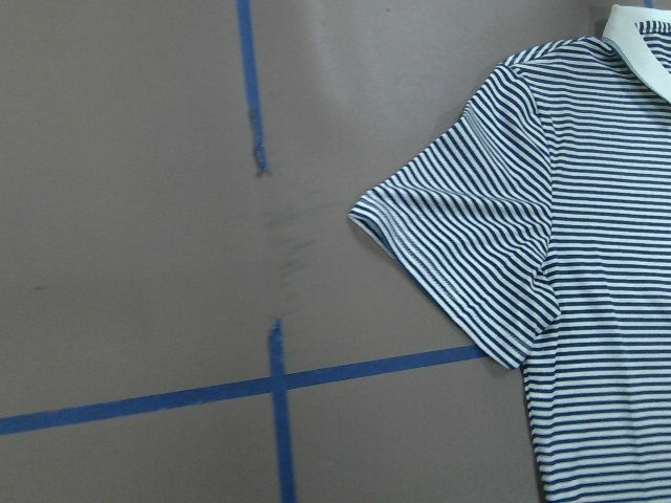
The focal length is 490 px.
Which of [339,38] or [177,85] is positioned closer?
[177,85]

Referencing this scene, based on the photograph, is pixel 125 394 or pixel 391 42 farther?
pixel 391 42

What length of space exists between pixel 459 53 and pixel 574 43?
0.358 feet

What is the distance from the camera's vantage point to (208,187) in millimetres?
343

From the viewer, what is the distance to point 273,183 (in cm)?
35.3

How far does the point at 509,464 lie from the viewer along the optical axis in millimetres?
343

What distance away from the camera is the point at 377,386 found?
0.337 m

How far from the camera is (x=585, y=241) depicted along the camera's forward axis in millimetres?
396

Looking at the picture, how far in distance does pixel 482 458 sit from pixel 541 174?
0.739 ft

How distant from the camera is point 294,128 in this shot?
36.6 centimetres

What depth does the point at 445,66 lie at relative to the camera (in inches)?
16.05

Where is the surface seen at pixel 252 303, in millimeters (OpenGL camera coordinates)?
(-57, -33, -332)

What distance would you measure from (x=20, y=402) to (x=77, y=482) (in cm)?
5.8

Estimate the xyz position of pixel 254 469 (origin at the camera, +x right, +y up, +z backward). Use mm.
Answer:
(-52, -137, -309)

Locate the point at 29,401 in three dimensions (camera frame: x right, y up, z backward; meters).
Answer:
(-0.184, -0.089, -0.292)

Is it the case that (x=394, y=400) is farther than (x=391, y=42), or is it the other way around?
(x=391, y=42)

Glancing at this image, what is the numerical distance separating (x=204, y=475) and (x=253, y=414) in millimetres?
45

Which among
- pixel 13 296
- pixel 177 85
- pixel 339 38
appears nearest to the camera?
pixel 13 296

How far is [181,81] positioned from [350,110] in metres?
0.127

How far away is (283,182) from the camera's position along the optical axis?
35.5 cm

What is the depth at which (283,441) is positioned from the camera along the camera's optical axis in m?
0.316

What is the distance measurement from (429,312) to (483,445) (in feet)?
0.327

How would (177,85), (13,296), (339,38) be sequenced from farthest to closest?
1. (339,38)
2. (177,85)
3. (13,296)
